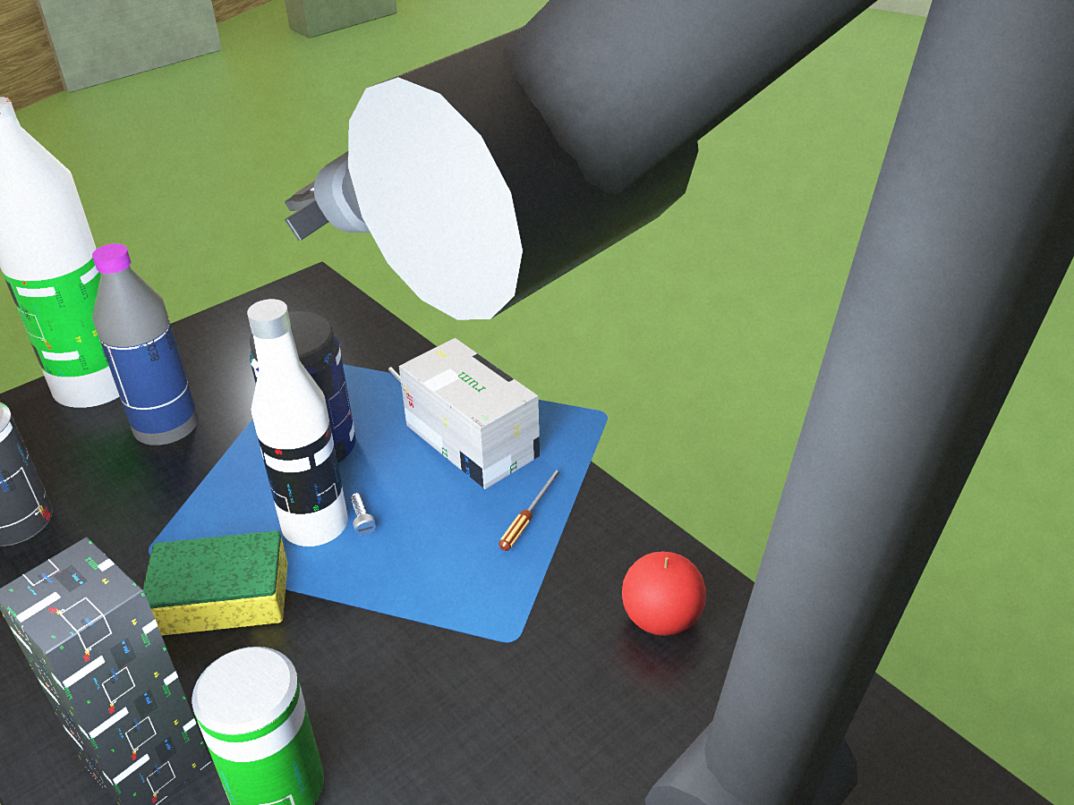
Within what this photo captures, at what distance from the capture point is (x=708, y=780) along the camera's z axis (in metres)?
0.590

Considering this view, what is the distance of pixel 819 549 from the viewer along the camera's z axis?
17.17 inches

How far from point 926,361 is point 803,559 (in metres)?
0.123

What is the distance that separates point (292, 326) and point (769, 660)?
1.930ft

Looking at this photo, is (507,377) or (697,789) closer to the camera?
(697,789)

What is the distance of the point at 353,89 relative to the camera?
335.3 cm

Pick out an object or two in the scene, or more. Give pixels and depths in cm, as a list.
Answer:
- sponge (217, 582): 83.4 cm

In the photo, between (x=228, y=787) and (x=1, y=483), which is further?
(x=1, y=483)

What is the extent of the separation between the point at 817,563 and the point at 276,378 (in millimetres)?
504

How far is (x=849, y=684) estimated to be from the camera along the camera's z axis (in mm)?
491

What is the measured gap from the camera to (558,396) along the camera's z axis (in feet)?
6.909

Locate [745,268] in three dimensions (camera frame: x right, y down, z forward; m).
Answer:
(0.494, -0.318, 2.466)

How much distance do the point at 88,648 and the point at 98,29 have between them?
3.248 meters

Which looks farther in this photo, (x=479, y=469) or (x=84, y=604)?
(x=479, y=469)

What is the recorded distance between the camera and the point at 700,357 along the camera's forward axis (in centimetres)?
219.8

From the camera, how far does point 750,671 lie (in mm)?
517

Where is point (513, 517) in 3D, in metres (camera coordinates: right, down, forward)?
(-0.021, 0.104, 0.940)

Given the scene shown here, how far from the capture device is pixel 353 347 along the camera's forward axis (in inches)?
45.28
